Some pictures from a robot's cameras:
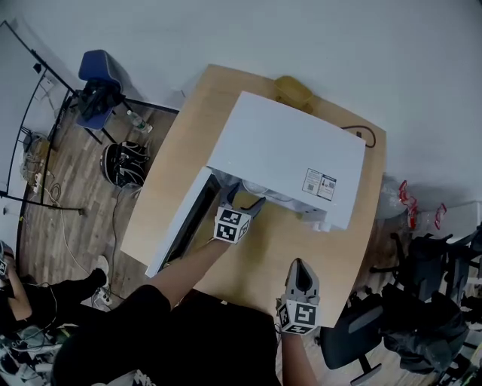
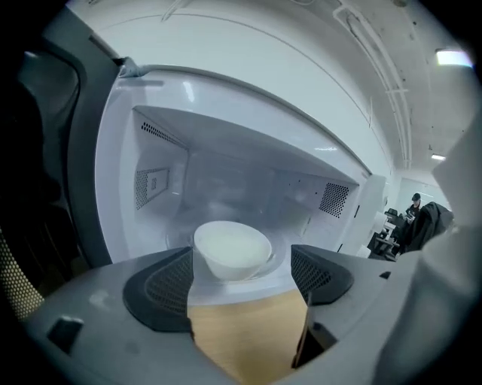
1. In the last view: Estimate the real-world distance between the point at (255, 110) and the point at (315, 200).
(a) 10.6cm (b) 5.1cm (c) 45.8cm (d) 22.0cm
(d)
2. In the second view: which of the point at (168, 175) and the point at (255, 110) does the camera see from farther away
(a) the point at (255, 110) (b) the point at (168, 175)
(b)
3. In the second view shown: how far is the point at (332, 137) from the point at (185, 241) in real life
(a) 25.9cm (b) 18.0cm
(a)
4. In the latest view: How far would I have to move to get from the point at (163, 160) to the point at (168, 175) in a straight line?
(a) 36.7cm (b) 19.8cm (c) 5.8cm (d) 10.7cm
(c)
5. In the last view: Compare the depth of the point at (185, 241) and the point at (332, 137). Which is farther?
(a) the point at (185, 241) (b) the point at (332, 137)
(a)
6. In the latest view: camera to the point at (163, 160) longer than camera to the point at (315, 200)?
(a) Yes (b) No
(b)
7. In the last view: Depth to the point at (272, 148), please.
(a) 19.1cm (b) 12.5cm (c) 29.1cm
(b)
